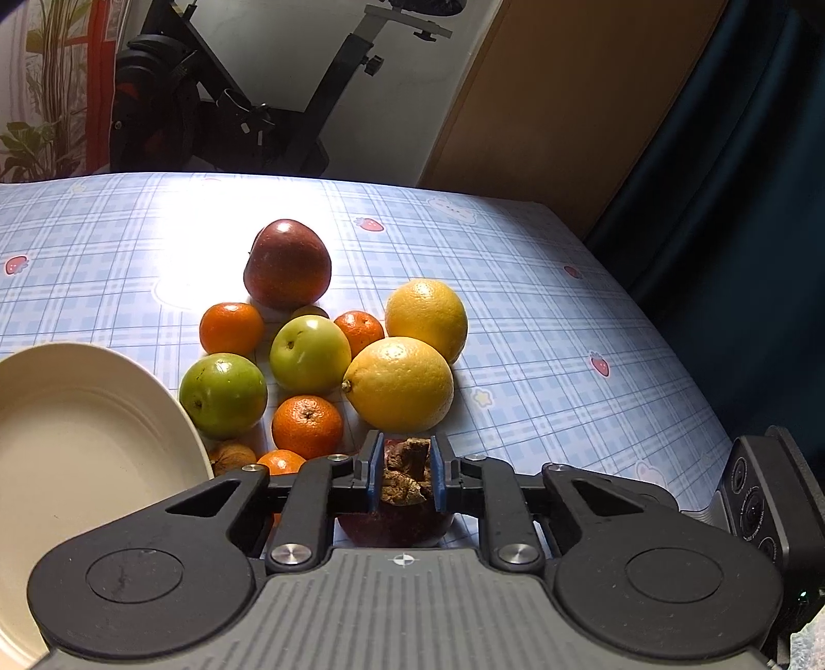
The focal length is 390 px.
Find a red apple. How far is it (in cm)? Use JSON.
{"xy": [287, 266], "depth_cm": 22.5}
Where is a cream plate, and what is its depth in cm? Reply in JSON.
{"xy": [78, 413], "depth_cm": 13.9}
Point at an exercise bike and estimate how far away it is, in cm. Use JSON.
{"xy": [232, 103], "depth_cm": 60.6}
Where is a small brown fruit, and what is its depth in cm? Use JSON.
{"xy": [232, 456], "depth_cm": 15.9}
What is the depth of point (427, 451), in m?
0.143
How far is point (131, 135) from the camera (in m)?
0.751
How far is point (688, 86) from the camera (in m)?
0.377
